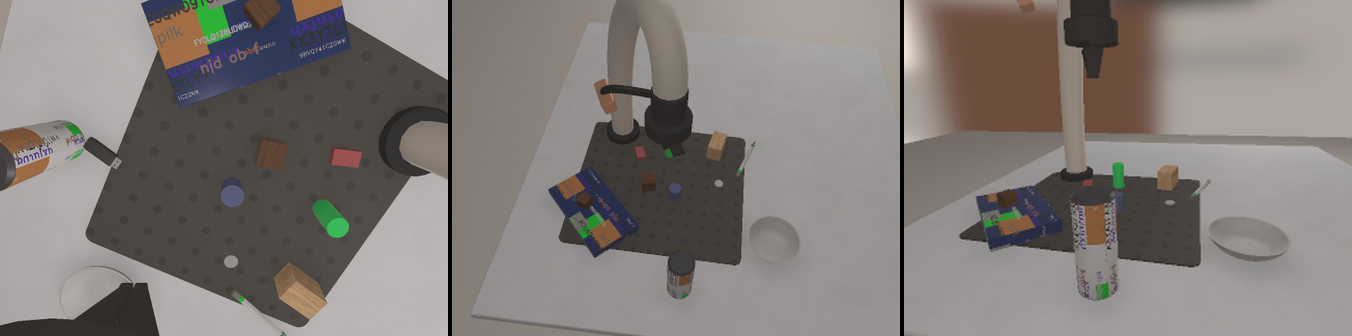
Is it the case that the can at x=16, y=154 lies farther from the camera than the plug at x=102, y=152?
No
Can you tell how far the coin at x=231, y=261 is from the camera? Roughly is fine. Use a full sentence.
Along the camera's viewing axis, the coin at x=231, y=261 is 417 millimetres out.
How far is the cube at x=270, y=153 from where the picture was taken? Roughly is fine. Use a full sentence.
The camera sees the cube at x=270, y=153 at a depth of 339 millimetres.
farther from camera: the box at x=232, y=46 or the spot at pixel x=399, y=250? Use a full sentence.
Checking the box at x=232, y=46 against the spot at pixel x=399, y=250, the farther from the camera turns out to be the spot at pixel x=399, y=250.
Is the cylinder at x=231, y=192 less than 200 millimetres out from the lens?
No
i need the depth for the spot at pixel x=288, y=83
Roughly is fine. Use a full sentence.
In this image, the depth of the spot at pixel x=288, y=83 is roughly 349 millimetres.
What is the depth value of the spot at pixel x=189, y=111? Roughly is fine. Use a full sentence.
The depth of the spot at pixel x=189, y=111 is 360 millimetres.
